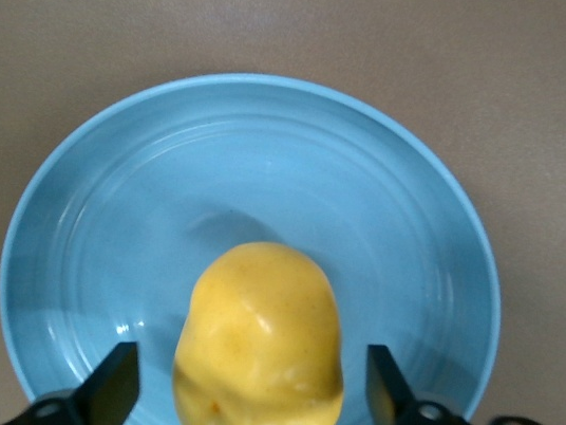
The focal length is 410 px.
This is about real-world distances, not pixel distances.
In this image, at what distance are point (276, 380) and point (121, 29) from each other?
0.14 m

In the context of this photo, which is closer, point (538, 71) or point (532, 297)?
point (538, 71)

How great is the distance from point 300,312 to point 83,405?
68 millimetres

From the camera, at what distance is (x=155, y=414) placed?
0.19 meters

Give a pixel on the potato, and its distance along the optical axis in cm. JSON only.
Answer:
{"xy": [260, 364], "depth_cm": 13.1}

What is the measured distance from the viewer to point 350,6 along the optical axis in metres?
0.15

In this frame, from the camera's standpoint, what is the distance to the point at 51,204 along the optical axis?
158mm

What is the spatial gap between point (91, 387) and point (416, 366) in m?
0.13

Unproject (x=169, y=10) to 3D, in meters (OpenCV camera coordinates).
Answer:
(-0.044, -0.078, 0.156)

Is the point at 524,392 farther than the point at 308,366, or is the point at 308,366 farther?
the point at 524,392

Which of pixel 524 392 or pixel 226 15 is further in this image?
pixel 524 392

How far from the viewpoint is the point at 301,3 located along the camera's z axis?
0.504 ft

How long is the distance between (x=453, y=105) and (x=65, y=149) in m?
0.15

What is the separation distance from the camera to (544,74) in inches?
6.17

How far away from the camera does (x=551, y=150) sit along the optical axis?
0.16 metres

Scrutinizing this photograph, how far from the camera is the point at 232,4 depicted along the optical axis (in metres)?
0.15

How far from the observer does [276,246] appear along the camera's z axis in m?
0.15

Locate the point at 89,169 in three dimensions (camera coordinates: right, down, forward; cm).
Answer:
(-7.4, -1.6, 15.6)
